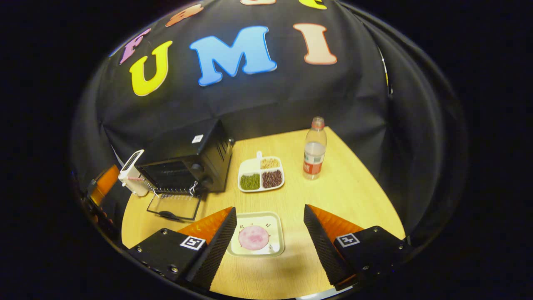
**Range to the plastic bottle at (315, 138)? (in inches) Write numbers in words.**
Twelve inches.

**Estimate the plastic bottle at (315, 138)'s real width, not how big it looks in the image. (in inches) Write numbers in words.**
Two inches.

